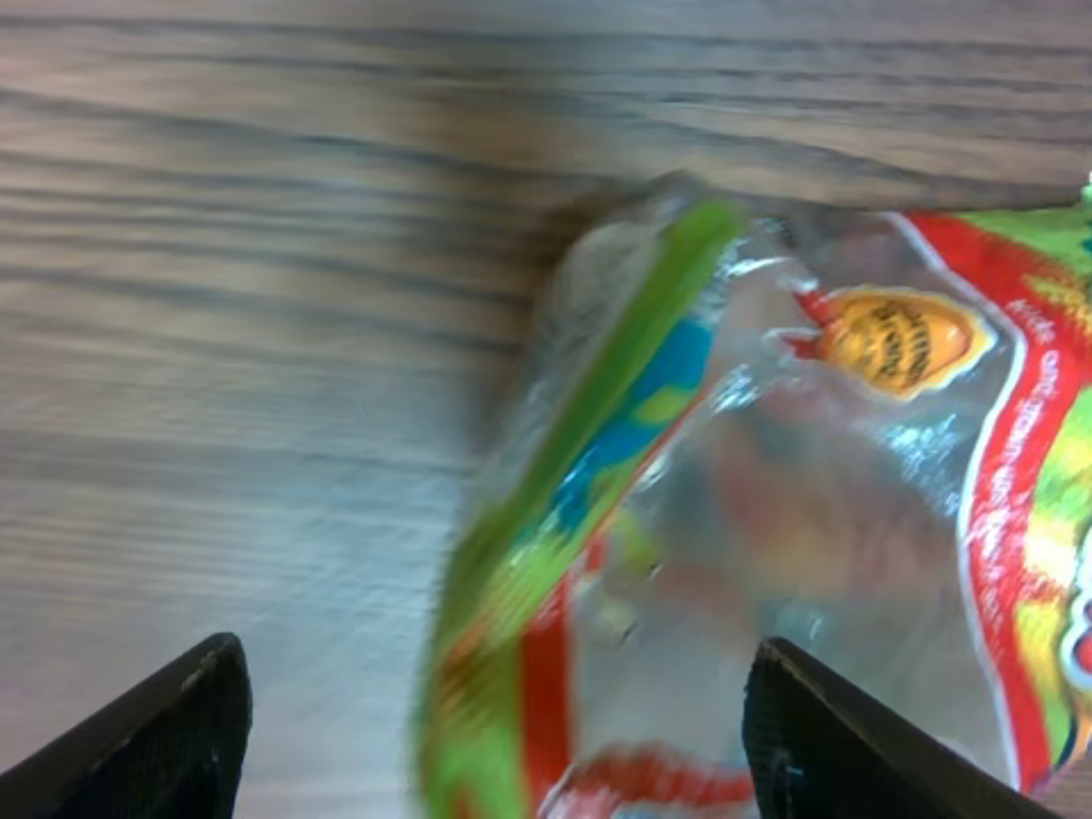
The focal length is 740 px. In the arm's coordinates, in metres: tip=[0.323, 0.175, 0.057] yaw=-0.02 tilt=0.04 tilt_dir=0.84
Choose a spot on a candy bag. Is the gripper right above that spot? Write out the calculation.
Candy bag: at (993, 394)
Spot straight below the gripper: (487, 450)
Offset right in the image ~ 0.078 m
Offset up in the image ~ 0.027 m
Image right, in the arm's axes = (cos(yaw), sin(yaw)) = (cos(-0.02), sin(-0.02)) = (1.000, -0.020)
Image up, in the arm's axes = (-sin(yaw), cos(yaw)) = (0.020, 1.000)
Move = offset right * image right + offset up * image up = 0.078 * (1.000, -0.020) + 0.027 * (0.020, 1.000) = (0.079, 0.025) m
Goal = tip + move = (0.323, 0.175) + (0.079, 0.025) = (0.402, 0.200) m
Distance to move = sqrt(0.079**2 + 0.025**2) = 0.083 m
Lined up (within 0.02 m)? 0.083 >= 0.02, so no
